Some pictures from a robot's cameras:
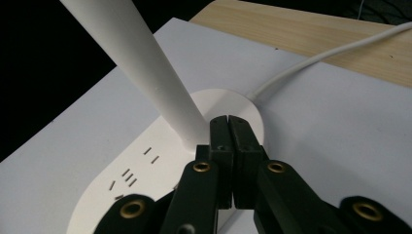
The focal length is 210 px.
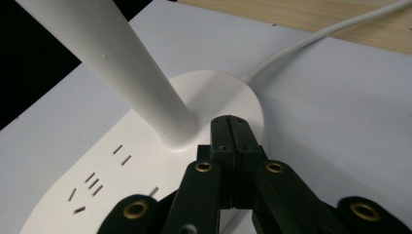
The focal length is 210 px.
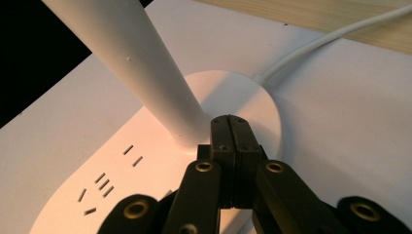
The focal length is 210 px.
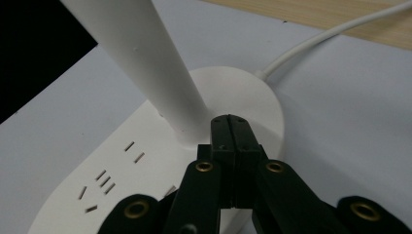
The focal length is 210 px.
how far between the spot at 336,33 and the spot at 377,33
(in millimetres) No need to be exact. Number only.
49
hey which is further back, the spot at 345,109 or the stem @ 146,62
spot at 345,109
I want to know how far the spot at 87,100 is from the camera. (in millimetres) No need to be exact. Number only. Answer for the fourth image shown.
229
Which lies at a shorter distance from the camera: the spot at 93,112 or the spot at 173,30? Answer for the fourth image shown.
spot at 93,112
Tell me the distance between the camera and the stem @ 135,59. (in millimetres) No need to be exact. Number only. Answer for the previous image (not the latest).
72
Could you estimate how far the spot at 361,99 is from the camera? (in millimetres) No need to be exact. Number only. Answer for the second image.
136
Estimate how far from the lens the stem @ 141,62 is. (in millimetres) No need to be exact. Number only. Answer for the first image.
98
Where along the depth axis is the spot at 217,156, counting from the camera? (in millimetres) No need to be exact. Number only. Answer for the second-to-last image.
75
